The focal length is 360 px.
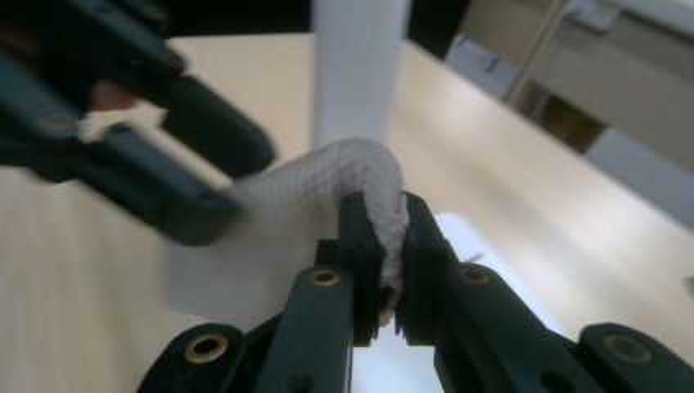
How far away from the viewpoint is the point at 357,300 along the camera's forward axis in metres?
0.07

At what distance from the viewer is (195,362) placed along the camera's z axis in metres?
0.05

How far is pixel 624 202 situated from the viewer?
0.39 metres

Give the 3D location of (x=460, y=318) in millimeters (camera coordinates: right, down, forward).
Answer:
(19, 21, 60)

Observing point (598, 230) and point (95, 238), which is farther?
point (598, 230)

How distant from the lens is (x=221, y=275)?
0.13 m

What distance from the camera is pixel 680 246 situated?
351 mm

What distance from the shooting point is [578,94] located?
4.684ft

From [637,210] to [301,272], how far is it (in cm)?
45.0

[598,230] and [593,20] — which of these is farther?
[593,20]

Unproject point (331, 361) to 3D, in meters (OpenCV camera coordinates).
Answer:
(-0.002, 0.022, 0.048)

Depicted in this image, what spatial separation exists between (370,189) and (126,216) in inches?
8.43

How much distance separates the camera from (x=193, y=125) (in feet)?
0.42

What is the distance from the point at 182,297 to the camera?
14.9cm

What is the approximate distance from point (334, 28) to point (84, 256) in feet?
0.66

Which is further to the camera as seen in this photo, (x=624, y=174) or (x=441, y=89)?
(x=624, y=174)

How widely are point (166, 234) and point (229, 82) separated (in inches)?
12.51

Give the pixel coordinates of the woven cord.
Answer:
[328, 197]
